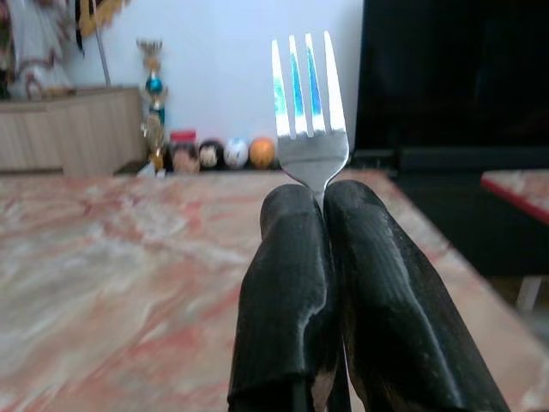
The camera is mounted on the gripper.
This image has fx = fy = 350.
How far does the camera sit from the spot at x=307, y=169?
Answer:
11.2 centimetres
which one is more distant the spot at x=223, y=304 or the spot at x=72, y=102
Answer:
The spot at x=72, y=102
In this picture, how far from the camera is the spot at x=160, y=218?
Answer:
59.1 centimetres
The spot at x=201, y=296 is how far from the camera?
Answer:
38.3 centimetres
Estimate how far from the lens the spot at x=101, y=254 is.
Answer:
47.9 centimetres
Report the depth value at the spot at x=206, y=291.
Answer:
39.3 centimetres
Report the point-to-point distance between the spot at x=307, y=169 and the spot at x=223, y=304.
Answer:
29.1 centimetres
